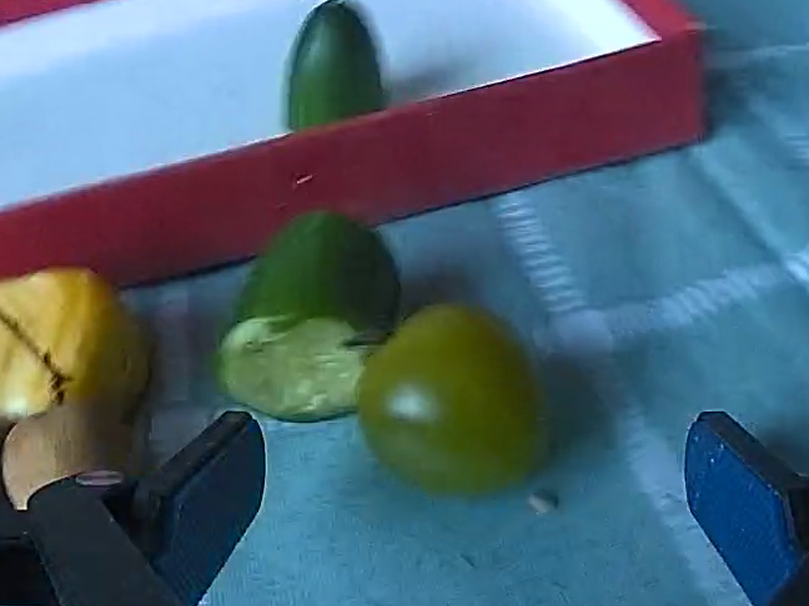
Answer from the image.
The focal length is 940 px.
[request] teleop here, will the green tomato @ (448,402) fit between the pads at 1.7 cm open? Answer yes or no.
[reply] No
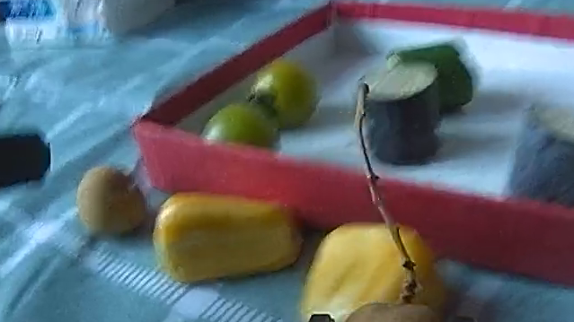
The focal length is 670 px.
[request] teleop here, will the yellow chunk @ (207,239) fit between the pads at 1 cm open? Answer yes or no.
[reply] No
